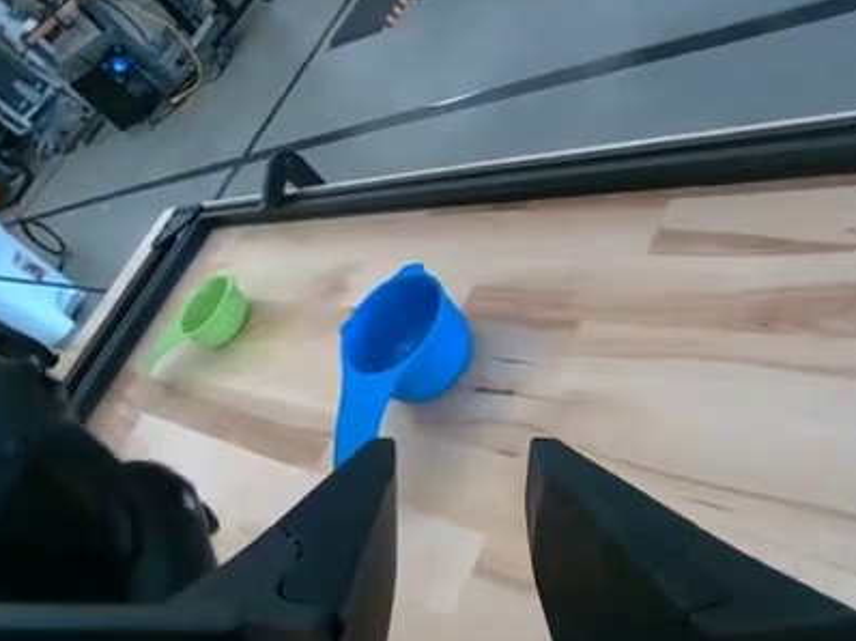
The blue measuring cup: still ahead of the fingertips after they advance 27 inches in the direction they face?
A. No B. Yes
Answer: A.
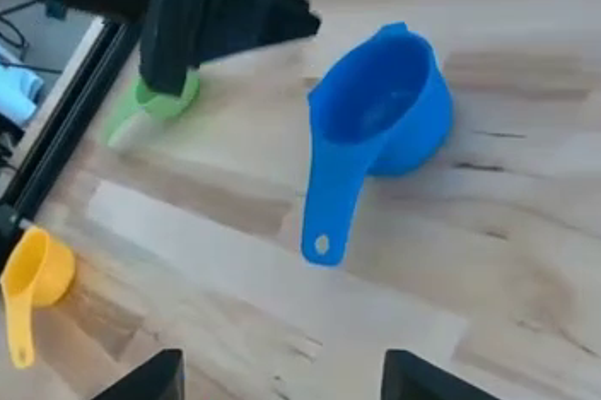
The blue measuring cup at column 381, row 96: still ahead of the fingertips after they advance 7 inches in the direction they face?
A. No B. Yes
Answer: B.
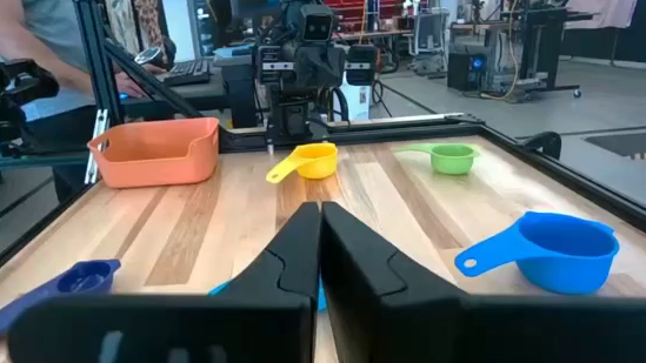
The blue measuring cup at column 573, row 269: still ahead of the fingertips after they advance 4.3 inches in the direction they face?
A. No B. Yes
Answer: B.
